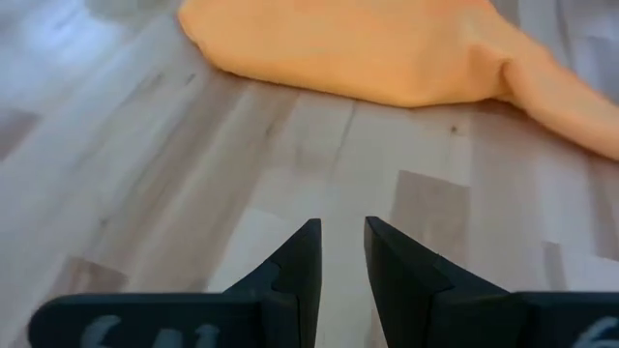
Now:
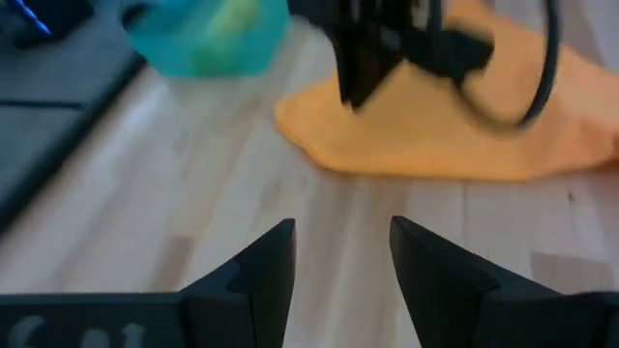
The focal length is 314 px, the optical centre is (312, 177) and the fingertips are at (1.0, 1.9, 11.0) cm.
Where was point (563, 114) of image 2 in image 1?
[459, 40]
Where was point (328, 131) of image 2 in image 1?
[226, 26]
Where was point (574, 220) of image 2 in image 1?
[450, 150]
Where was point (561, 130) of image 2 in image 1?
[454, 55]
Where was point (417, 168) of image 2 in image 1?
[310, 80]
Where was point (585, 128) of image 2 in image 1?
[477, 57]
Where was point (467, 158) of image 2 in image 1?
[361, 76]
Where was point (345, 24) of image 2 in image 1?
out of view
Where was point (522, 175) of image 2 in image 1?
[410, 99]
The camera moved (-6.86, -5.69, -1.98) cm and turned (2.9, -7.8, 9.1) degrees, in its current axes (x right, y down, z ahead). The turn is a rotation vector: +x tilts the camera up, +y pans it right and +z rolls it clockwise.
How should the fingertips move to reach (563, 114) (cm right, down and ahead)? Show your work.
In image 1: (459, 40)
Lens distortion: small
With the camera's turn undone = (459, 40) rotated by (-2.9, 7.8, -9.1) degrees = (486, 24)
Parallax in y = 24 − 114 = -90 px
Pixels from centre = 24 − 177 = -153 px
Depth = (focal length × move down − pixels from centre × move ahead) / parallax = (314 × (-5.69) − (-153) × (-1.98)) / (-90) = (-1786.66 − 302.94) / (-90) = -2089.6 / (-90) = 23.2 cm
Right of the camera ≈ 18.8 cm
Down from the camera ≈ -4.7 cm
Offset = (right, down, depth) − fingertips = (18.8, -4.7, 23.2) − (1.0, 1.9, 11.0) = (17.8, -6.6, 12.2) cm
Is that point where the fingertips would close? no
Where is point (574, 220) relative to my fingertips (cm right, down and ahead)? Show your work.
In image 1: (450, 150)
Lens distortion: small
With the camera's turn undone = (450, 150) rotated by (-2.9, 7.8, -9.1) degrees = (498, 138)
Parallax in y = 138 − 220 = -82 px
Pixels from centre = 138 − 177 = -39 px
Depth = (focal length × move down − pixels from centre × move ahead) / parallax = (314 × (-5.69) − (-39) × (-1.98)) / (-82) = (-1786.66 − 77.22) / (-82) = -1863.88 / (-82) = 22.7 cm
Right of the camera ≈ 19.2 cm
Down from the camera ≈ 3.2 cm
Offset = (right, down, depth) − fingertips = (19.2, 3.2, 22.7) − (1.0, 1.9, 11.0) = (18.2, 1.3, 11.7) cm
Is that point where the fingertips would close? no
